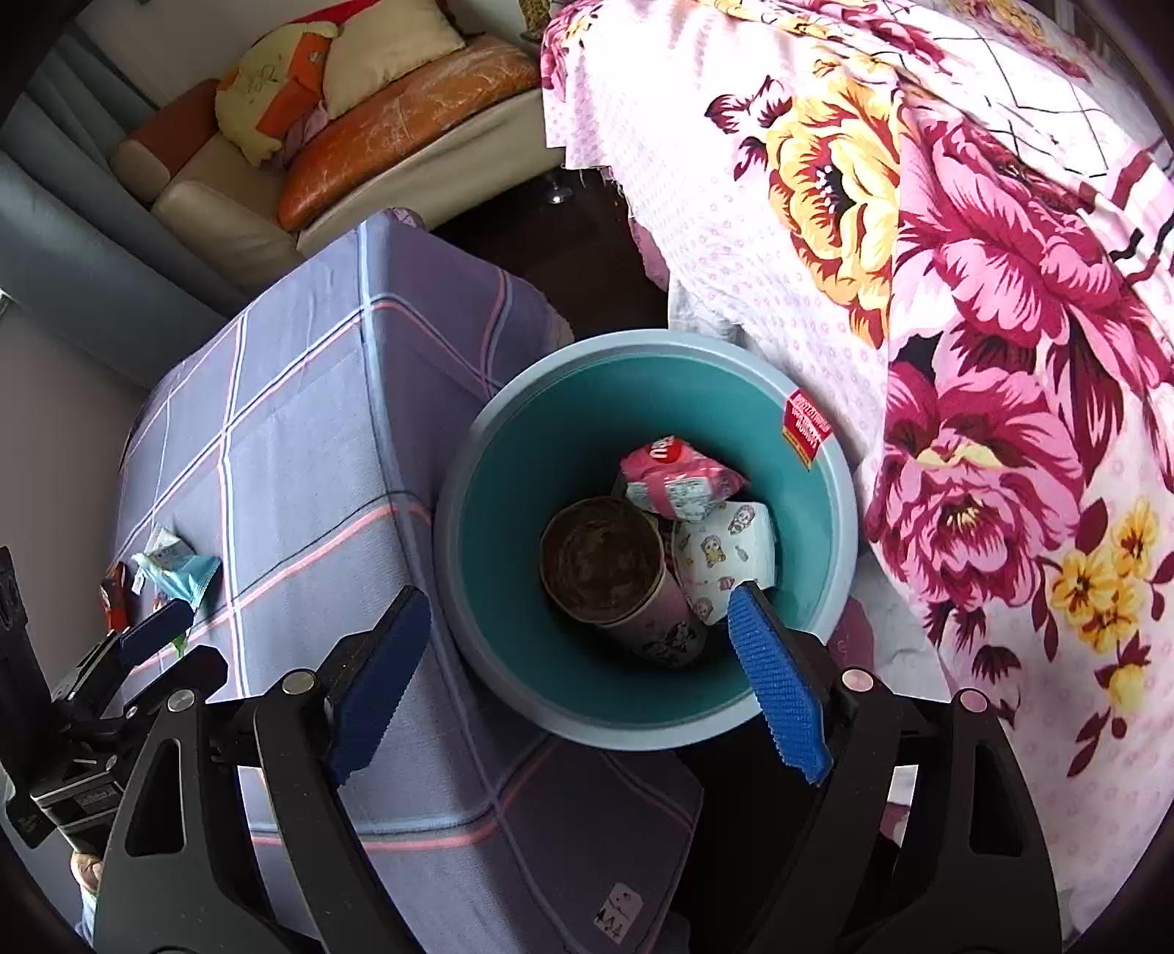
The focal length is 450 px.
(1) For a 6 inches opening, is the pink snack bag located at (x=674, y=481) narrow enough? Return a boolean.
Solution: True
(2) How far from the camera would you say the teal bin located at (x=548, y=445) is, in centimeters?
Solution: 31.5 centimeters
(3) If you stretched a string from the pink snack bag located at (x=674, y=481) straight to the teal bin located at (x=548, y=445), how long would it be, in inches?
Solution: 3.6 inches
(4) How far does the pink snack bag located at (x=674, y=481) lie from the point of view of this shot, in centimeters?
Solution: 30.7 centimeters
